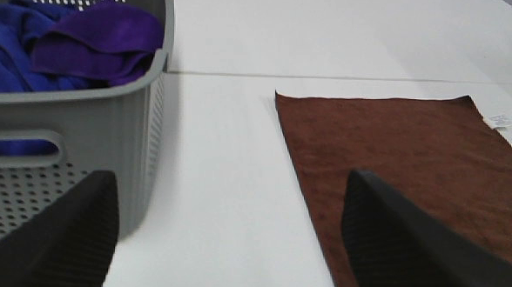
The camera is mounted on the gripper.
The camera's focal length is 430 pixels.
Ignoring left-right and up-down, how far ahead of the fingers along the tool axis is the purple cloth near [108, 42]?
Roughly 41.7 cm.
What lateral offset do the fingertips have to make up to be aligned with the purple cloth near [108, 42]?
Left by 14.6 cm.
